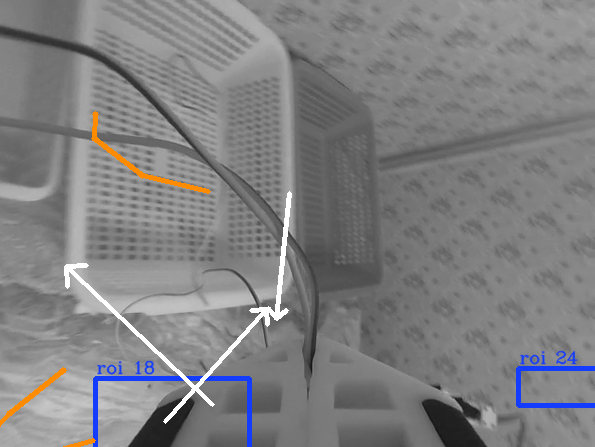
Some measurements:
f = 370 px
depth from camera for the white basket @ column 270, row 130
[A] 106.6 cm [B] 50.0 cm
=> B
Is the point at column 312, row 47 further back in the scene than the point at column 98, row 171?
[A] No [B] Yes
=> B
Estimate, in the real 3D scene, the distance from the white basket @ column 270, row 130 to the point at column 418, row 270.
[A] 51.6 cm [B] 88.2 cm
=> A
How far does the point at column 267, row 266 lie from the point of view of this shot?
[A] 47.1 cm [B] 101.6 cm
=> A
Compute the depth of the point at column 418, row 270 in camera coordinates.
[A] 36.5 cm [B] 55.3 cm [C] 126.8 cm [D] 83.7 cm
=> D
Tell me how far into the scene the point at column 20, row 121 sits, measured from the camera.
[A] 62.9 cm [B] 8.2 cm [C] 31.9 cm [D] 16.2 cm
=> C
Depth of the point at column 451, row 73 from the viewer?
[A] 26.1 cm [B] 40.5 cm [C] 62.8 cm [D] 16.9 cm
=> C
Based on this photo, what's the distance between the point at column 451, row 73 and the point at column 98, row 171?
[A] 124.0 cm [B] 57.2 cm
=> B
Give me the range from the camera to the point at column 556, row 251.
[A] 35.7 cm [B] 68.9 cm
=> B
